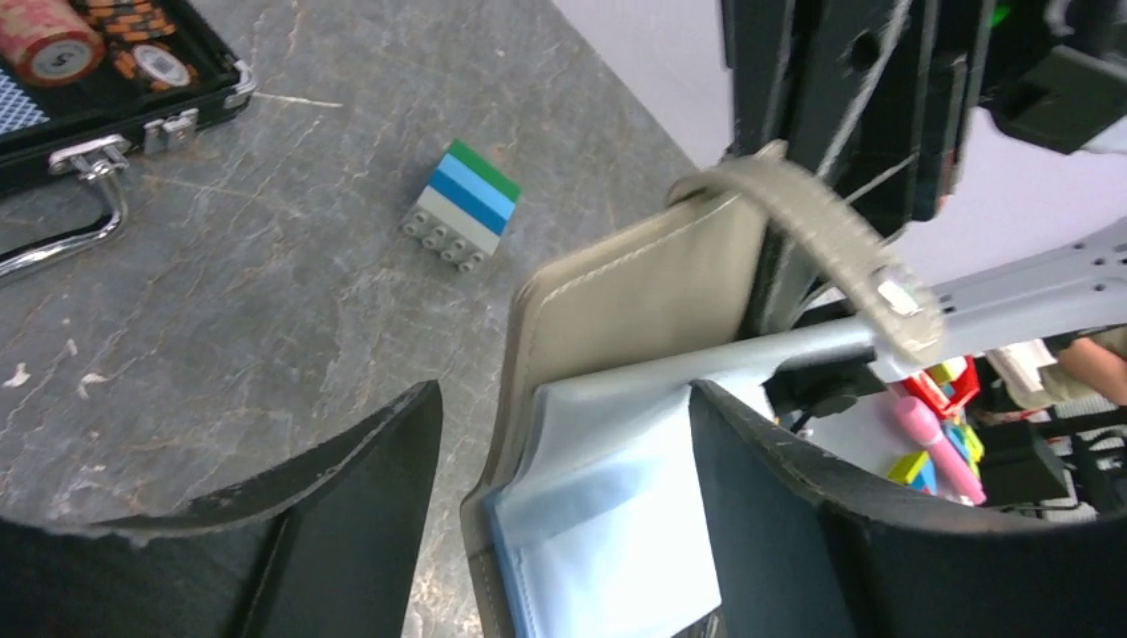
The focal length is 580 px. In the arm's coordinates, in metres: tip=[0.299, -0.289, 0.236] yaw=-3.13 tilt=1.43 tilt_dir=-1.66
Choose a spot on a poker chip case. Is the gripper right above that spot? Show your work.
Poker chip case: pixel (122, 76)
Where the gripper would land: (565, 392)
Gap right in the image: about -0.157 m
Gap up in the image: about 0.205 m
Image right, in the arm's axes = (cos(yaw), sin(yaw)) = (cos(-3.13), sin(-3.13)) = (-1.000, -0.012)
Image up, in the arm's axes = (-sin(yaw), cos(yaw)) = (0.012, -1.000)
Move = gap right * image right + gap up * image up = -0.157 * (-1.000, -0.012) + 0.205 * (0.012, -1.000) = (0.159, -0.203) m
Goal = tip + move = (0.299, -0.289) + (0.159, -0.203) = (0.458, -0.492) m
Distance to move = sqrt(0.159^2 + (-0.203)^2) = 0.258 m
Lined up (within 0.02 m)? 0.258 >= 0.02, so no
